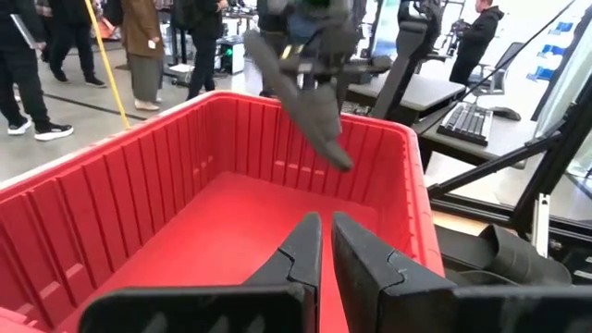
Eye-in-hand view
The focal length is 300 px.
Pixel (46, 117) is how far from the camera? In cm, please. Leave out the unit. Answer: 246.0
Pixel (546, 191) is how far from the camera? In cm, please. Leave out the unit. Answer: 62.4
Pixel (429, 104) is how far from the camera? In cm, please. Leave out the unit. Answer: 101.9
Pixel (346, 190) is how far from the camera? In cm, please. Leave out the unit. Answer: 65.3
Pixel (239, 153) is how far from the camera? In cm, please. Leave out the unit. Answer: 68.8
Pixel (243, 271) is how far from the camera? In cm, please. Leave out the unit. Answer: 47.2
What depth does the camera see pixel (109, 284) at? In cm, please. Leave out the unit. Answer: 41.2
